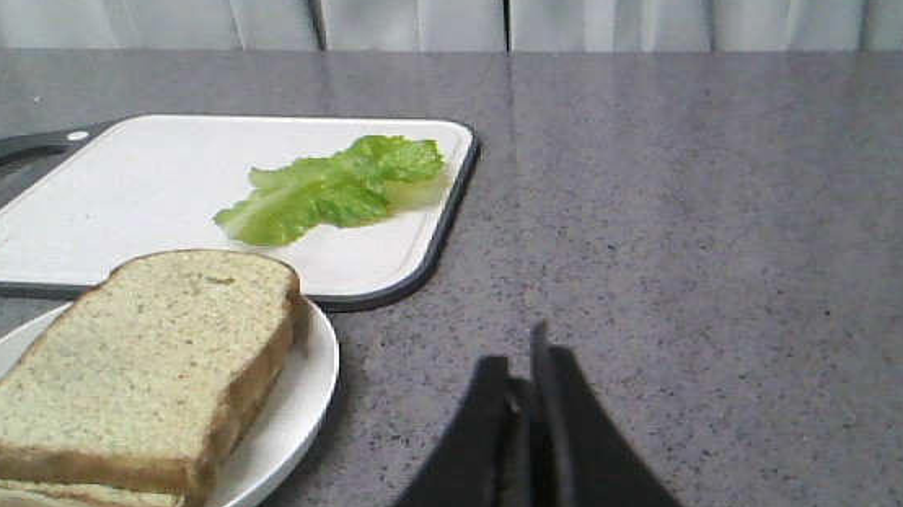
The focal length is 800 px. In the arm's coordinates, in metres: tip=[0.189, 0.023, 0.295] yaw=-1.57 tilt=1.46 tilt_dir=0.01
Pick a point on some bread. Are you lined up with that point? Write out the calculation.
Bread: at (137, 392)
Going straight down, the gripper lands: below the picture
Gap right in the picture ~ -0.172 m
Gap up in the picture ~ 0.174 m
Picture right, in the arm's axes = (cos(yaw), sin(yaw)) = (cos(-1.57), sin(-1.57)) = (0.001, -1.000)
Picture up, in the arm's axes = (-sin(yaw), cos(yaw)) = (1.000, 0.001)
Move = gap right * picture right + gap up * picture up = -0.172 * (0.001, -1.000) + 0.174 * (1.000, 0.001) = (0.174, 0.172) m
Goal = tip + move = (0.189, 0.023) + (0.174, 0.172) = (0.363, 0.195) m
Length of the move = sqrt(0.174**2 + 0.172**2) = 0.245 m
Lined up (within 0.02 m)? 0.245 >= 0.02, so no
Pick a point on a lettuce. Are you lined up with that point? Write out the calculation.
Lettuce: at (338, 189)
Going straight down, the gripper lands: below the picture
Gap right in the picture ~ -0.132 m
Gap up in the picture ~ 0.381 m
Picture right, in the arm's axes = (cos(yaw), sin(yaw)) = (cos(-1.57), sin(-1.57)) = (0.001, -1.000)
Picture up, in the arm's axes = (-sin(yaw), cos(yaw)) = (1.000, 0.001)
Move = gap right * picture right + gap up * picture up = -0.132 * (0.001, -1.000) + 0.381 * (1.000, 0.001) = (0.381, 0.132) m
Goal = tip + move = (0.189, 0.023) + (0.381, 0.132) = (0.570, 0.155) m
Length of the move = sqrt(0.381**2 + 0.132**2) = 0.403 m
Lined up (within 0.02 m)? 0.403 >= 0.02, so no
